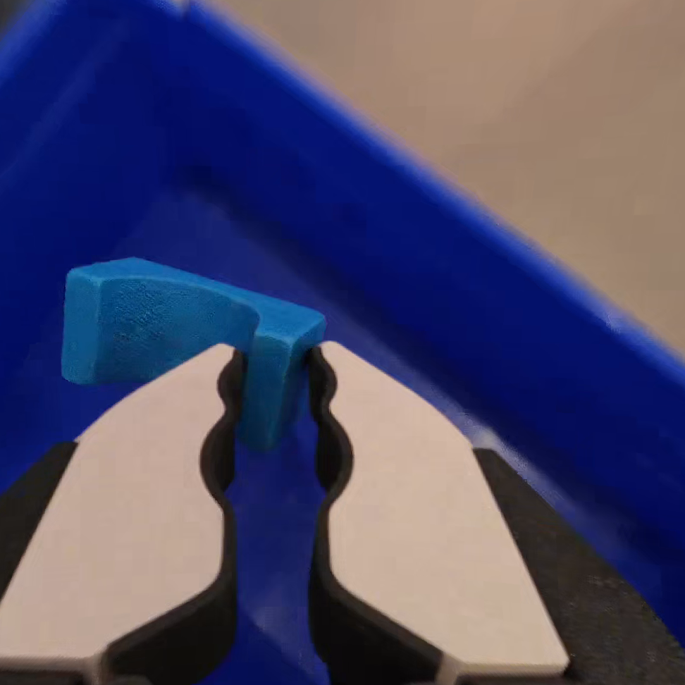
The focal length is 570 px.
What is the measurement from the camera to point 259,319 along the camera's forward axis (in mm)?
137

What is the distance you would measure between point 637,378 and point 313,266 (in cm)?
13.8

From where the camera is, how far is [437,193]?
0.151m

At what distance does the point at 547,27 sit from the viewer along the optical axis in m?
0.263

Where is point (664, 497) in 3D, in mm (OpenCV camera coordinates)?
(105, 53, 198)

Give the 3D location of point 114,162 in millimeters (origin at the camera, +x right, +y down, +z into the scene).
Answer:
(-94, -72, 227)

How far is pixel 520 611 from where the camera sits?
0.069 m

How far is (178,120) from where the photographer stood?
227 mm

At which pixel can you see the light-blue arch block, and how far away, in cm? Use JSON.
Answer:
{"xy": [162, 325], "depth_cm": 14.5}

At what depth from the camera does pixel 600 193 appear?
25.4 centimetres

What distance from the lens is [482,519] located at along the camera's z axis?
0.083m

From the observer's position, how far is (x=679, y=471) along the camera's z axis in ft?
0.586
